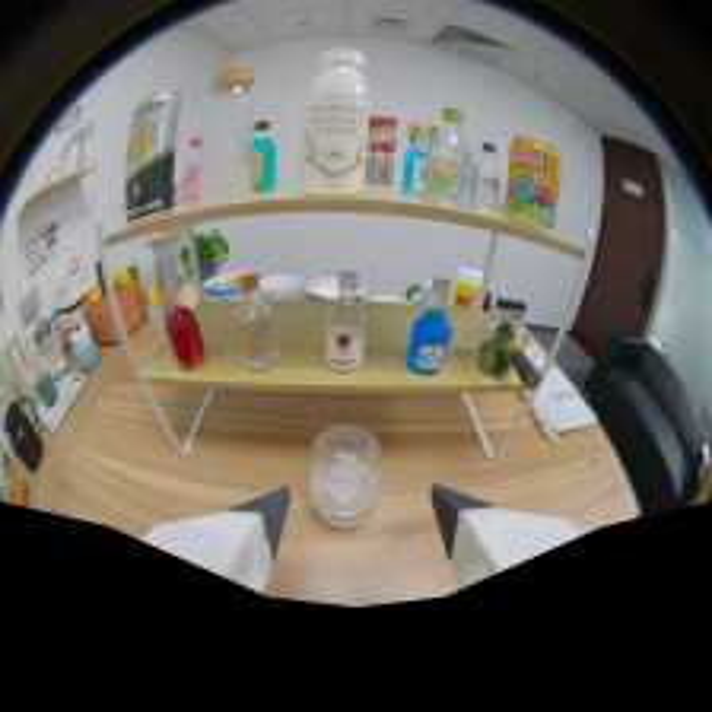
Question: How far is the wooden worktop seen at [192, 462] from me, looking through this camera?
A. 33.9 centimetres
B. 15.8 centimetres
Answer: A.

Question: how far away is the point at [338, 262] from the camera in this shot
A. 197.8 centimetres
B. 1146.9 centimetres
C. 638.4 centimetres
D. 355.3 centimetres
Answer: A.

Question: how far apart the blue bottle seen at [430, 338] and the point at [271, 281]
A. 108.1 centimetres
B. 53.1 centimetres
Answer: B.

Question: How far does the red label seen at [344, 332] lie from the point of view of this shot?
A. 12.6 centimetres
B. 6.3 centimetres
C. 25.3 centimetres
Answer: C.

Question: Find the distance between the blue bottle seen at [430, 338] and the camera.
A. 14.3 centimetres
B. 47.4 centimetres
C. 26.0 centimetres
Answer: C.

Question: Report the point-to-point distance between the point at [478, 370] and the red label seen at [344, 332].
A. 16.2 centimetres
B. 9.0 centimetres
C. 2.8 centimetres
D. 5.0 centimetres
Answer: A.

